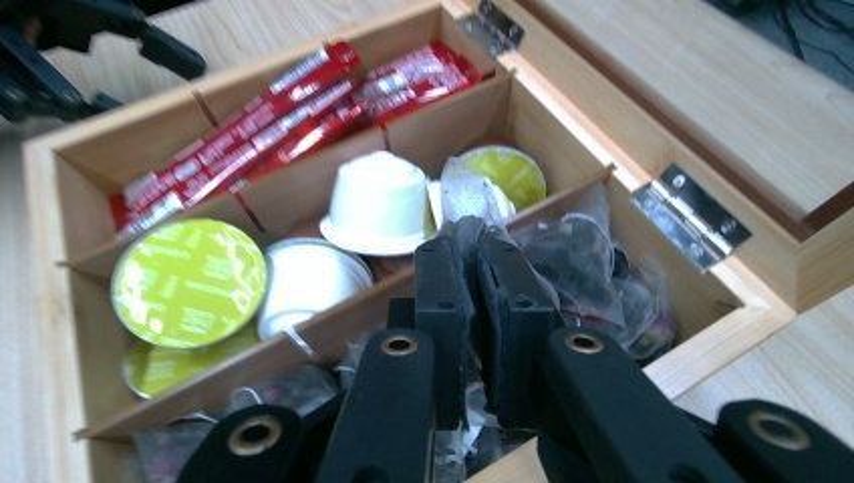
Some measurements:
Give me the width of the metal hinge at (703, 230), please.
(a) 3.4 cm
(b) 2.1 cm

(b) 2.1 cm

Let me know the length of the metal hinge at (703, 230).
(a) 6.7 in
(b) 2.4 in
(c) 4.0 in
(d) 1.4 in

(d) 1.4 in

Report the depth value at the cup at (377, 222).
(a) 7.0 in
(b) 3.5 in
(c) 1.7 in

(a) 7.0 in

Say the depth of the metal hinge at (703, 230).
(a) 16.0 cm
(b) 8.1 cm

(a) 16.0 cm

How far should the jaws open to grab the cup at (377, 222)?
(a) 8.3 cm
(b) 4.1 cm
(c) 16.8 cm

(b) 4.1 cm

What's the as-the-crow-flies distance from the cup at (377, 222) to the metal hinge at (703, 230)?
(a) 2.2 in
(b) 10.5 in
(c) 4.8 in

(c) 4.8 in

